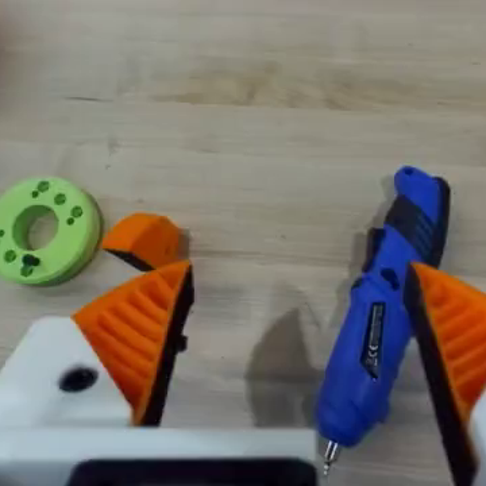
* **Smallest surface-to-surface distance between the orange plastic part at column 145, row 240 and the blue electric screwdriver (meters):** 0.13
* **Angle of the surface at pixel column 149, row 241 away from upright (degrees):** 13
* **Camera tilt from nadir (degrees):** 16
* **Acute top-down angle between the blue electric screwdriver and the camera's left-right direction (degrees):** 65
